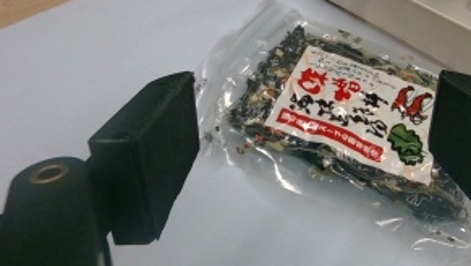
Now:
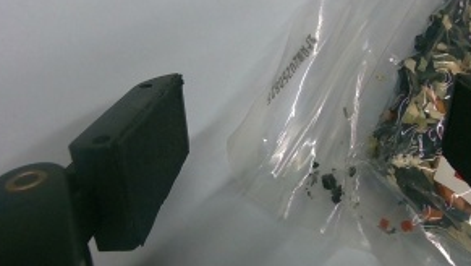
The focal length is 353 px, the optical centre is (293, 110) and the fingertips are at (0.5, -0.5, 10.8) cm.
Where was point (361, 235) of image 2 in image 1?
[229, 159]
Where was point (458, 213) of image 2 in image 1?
[277, 137]
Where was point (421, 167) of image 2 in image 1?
[258, 121]
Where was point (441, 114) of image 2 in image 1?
[271, 96]
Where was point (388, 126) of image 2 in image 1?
[238, 107]
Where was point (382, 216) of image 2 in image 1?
[236, 146]
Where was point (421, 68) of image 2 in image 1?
[259, 78]
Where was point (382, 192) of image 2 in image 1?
[235, 135]
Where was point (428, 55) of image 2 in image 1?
[264, 70]
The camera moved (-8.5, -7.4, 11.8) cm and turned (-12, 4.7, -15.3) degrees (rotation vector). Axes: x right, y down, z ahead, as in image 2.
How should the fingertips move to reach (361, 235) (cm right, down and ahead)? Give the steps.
In image 1: (229, 159)
Lens distortion: small
Without the rotation = (229, 159) rotated by (12, -4.7, 15.3) degrees = (198, 63)
Shift in y = 63 - 235 = -172 px
Pixels from centre = 63 - 110 = -47 px
Depth = (focal length × move down - pixels from centre × move ahead) / shift = (353 × (-7.4) - (-47) × 11.8) / (-172) = (-2612.2 - (-554.6)) / (-172) = -2057.6 / (-172) = 12.0 cm
Right of the camera = (x - centre x) × depth / focal length = (361 - 293) × 12.0 / 353 = 2.3 cm
Down from the camera = (y - centre y) × depth / focal length = (235 - 110) × 12.0 / 353 = 4.2 cm
From the fingertips = (right, down, depth) - fingertips = (2.3, 4.2, 12.0) - (0.5, -0.5, 10.8) = (1.8, 4.7, 1.2) cm
Is that point where the fingertips would close? no
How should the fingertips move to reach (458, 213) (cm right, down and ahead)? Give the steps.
In image 1: (277, 137)
Lens distortion: small
Without the rotation = (277, 137) rotated by (12, -4.7, 15.3) degrees = (251, 54)
Shift in x = 251 - 458 = -207 px
Pixels from centre = 251 - 293 = -42 px
Depth = (focal length × move right - pixels from centre × move ahead) / shift = (353 × (-8.5) - (-42) × 11.8) / (-207) = (-3000.5 - (-495.6)) / (-207) = -2504.9 / (-207) = 12.1 cm
Right of the camera = (x - centre x) × depth / focal length = (458 - 293) × 12.1 / 353 = 5.7 cm
Down from the camera = (y - centre y) × depth / focal length = (213 - 110) × 12.1 / 353 = 3.5 cm
From the fingertips = (right, down, depth) - fingertips = (5.7, 3.5, 12.1) - (0.5, -0.5, 10.8) = (5.2, 4.0, 1.3) cm
Is that point where the fingertips would close? no
